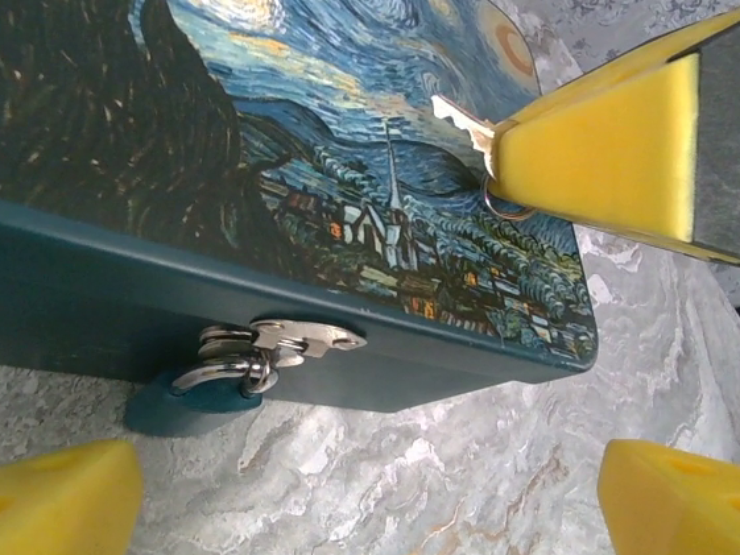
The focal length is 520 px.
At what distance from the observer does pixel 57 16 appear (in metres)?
0.070

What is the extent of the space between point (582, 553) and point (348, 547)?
0.414 ft

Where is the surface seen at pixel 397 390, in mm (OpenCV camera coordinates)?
(8, 33, 150)

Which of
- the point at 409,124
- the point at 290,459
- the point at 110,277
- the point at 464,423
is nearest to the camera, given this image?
the point at 110,277

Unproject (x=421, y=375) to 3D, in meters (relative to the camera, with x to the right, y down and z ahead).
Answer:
(0.013, 0.025, 0.135)

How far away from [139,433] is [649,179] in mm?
129

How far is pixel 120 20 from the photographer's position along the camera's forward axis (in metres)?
0.076

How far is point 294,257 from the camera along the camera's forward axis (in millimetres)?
82

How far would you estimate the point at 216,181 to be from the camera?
0.078 meters

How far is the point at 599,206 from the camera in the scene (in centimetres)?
10.6

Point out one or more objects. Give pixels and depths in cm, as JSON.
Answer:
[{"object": "starry-night painted box", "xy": [263, 129], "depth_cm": 8.7}, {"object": "tiny teal padlock", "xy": [190, 406], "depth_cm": 11.3}]

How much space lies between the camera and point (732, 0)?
0.453 metres

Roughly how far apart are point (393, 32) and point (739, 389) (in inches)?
18.13

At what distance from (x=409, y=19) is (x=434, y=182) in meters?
0.050

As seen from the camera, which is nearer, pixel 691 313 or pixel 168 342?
pixel 168 342

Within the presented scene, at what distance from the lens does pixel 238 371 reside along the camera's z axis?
10.5 cm

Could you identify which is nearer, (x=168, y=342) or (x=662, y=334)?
(x=168, y=342)

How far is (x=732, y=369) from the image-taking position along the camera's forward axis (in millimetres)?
440
